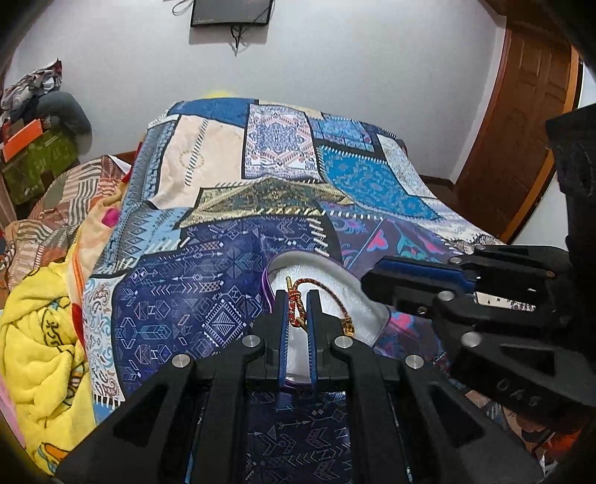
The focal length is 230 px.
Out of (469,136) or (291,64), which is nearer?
(291,64)

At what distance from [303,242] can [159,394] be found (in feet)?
0.581

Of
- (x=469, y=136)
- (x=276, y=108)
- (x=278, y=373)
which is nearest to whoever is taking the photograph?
(x=278, y=373)

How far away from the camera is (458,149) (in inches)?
64.48

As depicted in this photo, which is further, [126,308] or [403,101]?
[403,101]

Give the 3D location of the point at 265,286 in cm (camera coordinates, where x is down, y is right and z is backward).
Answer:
(3.2, -2.3, -15.3)

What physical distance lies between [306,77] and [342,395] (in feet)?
4.609

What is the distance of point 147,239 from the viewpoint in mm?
212

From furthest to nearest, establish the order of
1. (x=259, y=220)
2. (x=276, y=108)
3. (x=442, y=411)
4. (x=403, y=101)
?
1. (x=403, y=101)
2. (x=276, y=108)
3. (x=259, y=220)
4. (x=442, y=411)

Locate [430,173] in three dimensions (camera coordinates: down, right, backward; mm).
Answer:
(-618, 1229, -1815)

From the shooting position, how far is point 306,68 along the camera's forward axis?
40.51 inches

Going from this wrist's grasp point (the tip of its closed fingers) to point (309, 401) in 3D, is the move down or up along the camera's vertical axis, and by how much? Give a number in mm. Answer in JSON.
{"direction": "down", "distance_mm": 80}

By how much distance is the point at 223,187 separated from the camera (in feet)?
1.253

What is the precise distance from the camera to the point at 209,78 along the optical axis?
3.117 ft

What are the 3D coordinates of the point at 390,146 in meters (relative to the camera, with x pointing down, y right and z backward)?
(-0.302, 0.293, -0.650)

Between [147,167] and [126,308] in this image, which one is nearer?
[126,308]

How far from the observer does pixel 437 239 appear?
0.281 m

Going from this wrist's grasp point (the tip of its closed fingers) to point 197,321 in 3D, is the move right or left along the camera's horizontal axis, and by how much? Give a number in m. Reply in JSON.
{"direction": "left", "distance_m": 0.074}

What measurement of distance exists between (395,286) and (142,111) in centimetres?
148.9

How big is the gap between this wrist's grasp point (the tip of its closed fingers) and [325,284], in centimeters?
5.1

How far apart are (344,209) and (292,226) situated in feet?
0.290

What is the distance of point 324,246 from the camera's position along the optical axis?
8.55 inches

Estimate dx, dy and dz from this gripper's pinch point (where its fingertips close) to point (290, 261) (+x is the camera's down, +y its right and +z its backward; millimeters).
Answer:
(-18, -6, -48)

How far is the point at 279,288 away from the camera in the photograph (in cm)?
17.0

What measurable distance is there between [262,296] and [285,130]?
1.636ft

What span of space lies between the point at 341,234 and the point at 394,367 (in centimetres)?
17.2

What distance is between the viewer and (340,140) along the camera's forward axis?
58.2 cm
